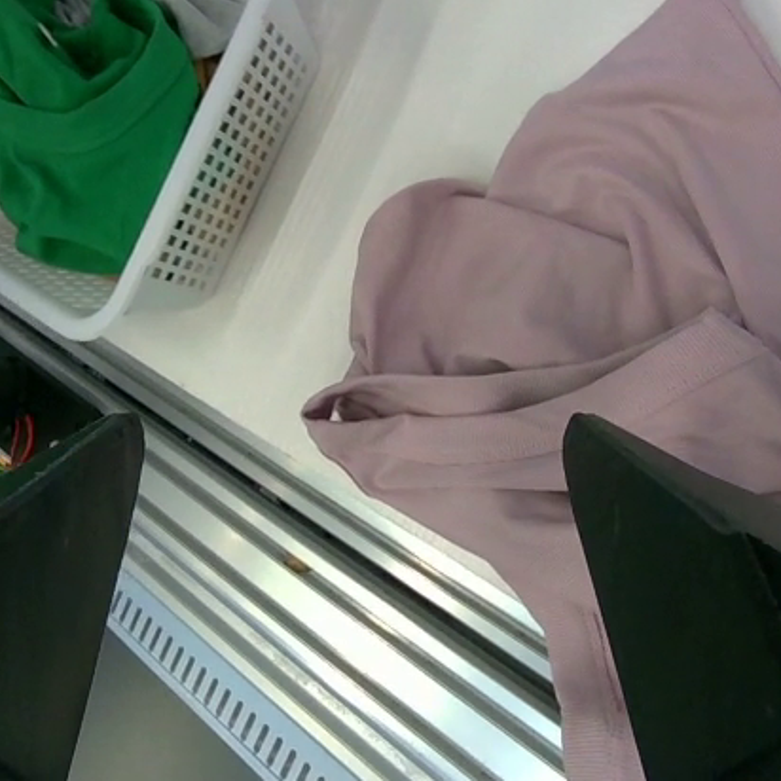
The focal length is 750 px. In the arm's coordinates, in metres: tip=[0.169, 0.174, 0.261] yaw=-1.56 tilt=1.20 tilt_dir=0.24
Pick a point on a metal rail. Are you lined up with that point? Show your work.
Metal rail: pixel (372, 573)
Where the gripper would land if lowered straight down: (622, 487)
Error right in the picture: about -0.141 m
Error up in the picture: about -0.042 m
Picture right, in the arm's axes = (cos(yaw), sin(yaw)) = (cos(-1.56), sin(-1.56)) = (0.011, -1.000)
Picture up, in the arm's axes = (-sin(yaw), cos(yaw)) = (1.000, 0.011)
Move = error right * picture right + error up * picture up = -0.141 * (0.011, -1.000) + (-0.042) * (1.000, 0.011) = (-0.044, 0.141) m
New position = tip + move = (0.169, 0.174) + (-0.044, 0.141) = (0.125, 0.315) m
Length of the move = sqrt((-0.044)^2 + 0.141^2) = 0.148 m
Lined up (within 0.02 m)? 0.148 >= 0.02, so no
